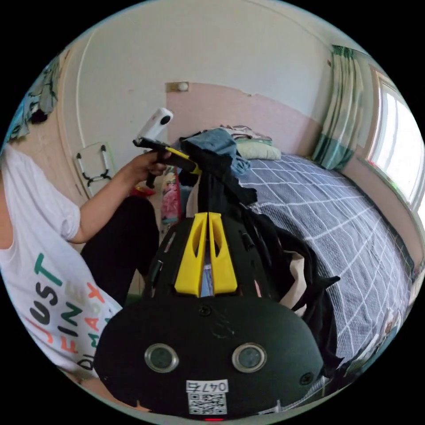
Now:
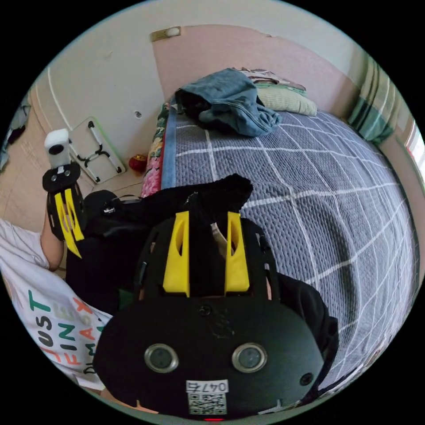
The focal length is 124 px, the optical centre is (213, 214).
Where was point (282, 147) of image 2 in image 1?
[252, 182]
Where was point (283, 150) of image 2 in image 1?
[252, 184]
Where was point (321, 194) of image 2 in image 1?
[276, 205]
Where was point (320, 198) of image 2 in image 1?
[276, 207]
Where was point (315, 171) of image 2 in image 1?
[273, 194]
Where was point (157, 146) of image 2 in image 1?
[172, 178]
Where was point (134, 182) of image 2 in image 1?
hidden
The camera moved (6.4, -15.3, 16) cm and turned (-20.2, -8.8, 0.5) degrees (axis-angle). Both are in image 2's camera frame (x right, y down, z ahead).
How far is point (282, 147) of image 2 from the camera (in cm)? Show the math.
Match in image 1: (252, 182)
Lens distortion: too large to triangulate
Depth by eye ≈ 34.0 cm
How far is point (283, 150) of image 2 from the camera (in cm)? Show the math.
Match in image 1: (252, 184)
Lens distortion: too large to triangulate
Depth by eye ≈ 33.4 cm
